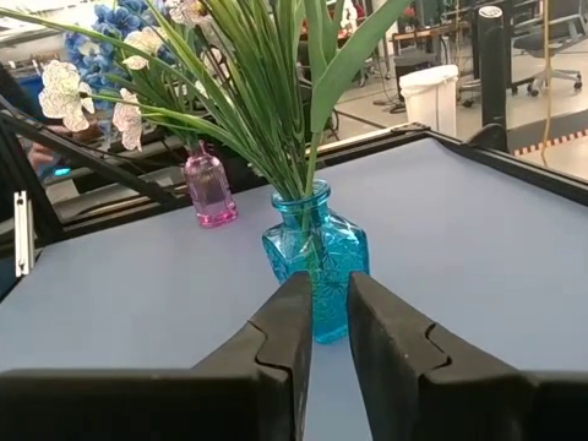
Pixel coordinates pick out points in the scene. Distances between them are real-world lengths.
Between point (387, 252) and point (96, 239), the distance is 19.8in.
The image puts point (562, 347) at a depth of 10.1in.
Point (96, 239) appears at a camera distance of 26.2in.
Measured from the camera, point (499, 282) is 13.1in away.
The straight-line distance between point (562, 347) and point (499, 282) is 3.2in.
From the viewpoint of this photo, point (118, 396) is 1.3in away.
